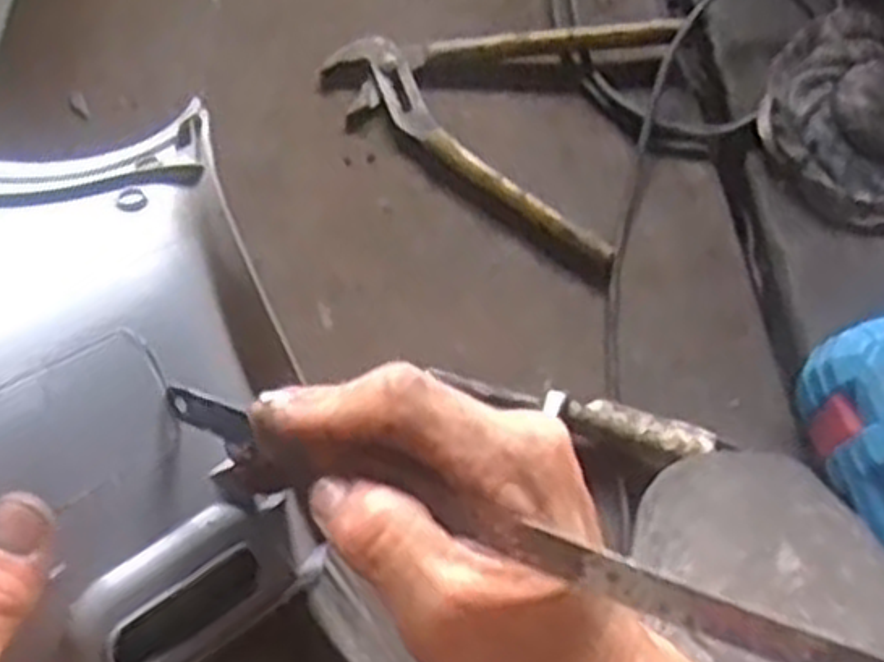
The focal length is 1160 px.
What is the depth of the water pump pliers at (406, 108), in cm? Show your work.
Edge pixels: (346, 44), (670, 42)
Real span parallel to the image plane ≈ 22.3 cm
Span in pixels = √((670 - 346)² + (44 - 42)²) = 324 px
Depth = focal length × real span / span in pixels = 1160 × 22.3 / 324 = 79.8 cm
